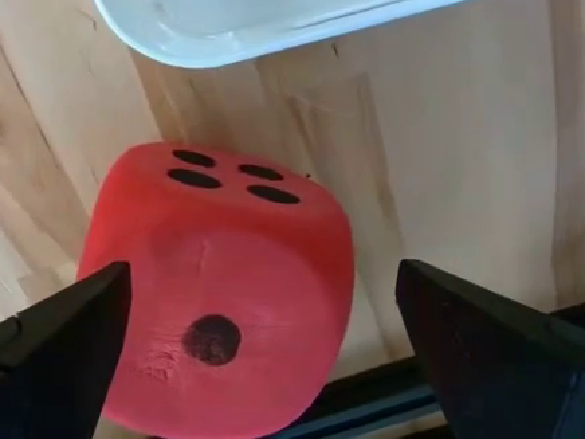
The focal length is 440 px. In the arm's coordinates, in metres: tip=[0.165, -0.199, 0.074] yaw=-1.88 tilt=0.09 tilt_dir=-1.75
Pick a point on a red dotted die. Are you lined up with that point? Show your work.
Red dotted die: at (219, 306)
Spot straight below the gripper: (267, 273)
Offset right in the picture ≈ -0.013 m
Offset up in the picture ≈ -0.009 m
Picture right, in the arm's axes = (cos(yaw), sin(yaw)) = (cos(-1.88), sin(-1.88)) = (-0.304, -0.953)
Picture up, in the arm's axes = (-sin(yaw), cos(yaw)) = (0.953, -0.304)
Move = offset right × picture right + offset up × picture up = -0.013 × (-0.304, -0.953) + (-0.009) × (0.953, -0.304) = (-0.005, 0.015) m
Goal = tip + move = (0.165, -0.199) + (-0.005, 0.015) = (0.160, -0.184) m
Distance to move = √((-0.005)² + 0.015²) = 0.016 m
Lined up (within 0.02 m)? 0.016 < 0.02, so yes
